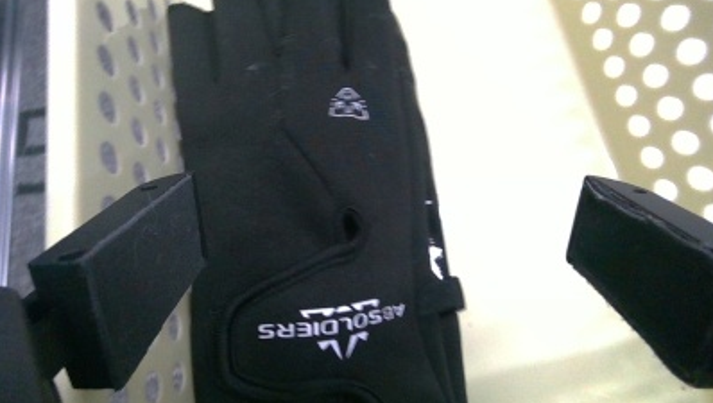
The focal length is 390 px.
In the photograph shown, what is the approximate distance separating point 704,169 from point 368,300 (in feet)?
0.45

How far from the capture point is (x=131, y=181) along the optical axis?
11.2 centimetres

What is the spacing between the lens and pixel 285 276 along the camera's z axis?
0.13 m

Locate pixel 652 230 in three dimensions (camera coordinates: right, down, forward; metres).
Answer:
(0.050, 0.005, 0.065)

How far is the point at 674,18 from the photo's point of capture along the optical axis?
14.8 cm

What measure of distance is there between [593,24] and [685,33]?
0.149 ft

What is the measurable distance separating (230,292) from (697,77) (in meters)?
0.19

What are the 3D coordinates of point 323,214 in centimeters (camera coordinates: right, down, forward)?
(-1.1, 0.4, 13.5)

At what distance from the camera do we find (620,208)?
72 mm

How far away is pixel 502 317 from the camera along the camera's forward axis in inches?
6.33

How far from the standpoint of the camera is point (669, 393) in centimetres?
15.8

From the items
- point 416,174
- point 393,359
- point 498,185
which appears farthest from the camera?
point 498,185

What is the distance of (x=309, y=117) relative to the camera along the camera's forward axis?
14.4 cm

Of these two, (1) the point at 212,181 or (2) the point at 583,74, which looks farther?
(2) the point at 583,74

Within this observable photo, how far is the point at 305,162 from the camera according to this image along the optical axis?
0.454 ft

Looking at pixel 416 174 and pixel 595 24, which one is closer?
pixel 416 174

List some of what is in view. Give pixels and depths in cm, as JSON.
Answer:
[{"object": "black fingerless glove", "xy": [314, 217], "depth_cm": 13.5}]

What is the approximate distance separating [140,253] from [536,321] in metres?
0.15
